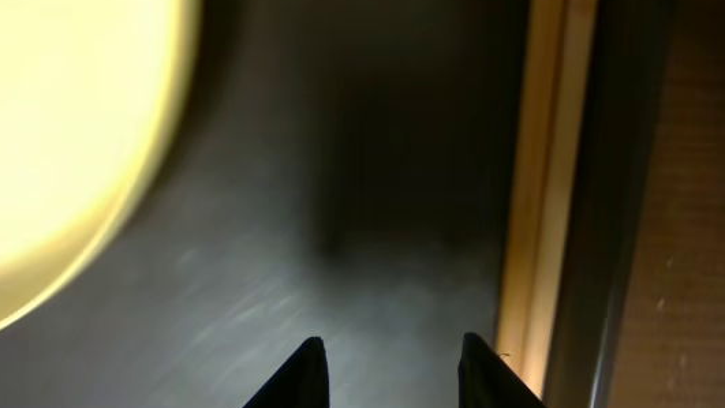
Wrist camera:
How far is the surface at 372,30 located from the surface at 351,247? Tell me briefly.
The distance is about 0.057 m.
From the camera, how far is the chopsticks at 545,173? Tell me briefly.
The camera is 0.114 m from the chopsticks at 545,173.
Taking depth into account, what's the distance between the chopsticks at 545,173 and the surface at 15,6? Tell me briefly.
Approximately 0.137 m.
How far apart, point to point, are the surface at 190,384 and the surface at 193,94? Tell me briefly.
approx 0.081 m
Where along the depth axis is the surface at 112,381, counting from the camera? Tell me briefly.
Maybe 0.128 m.
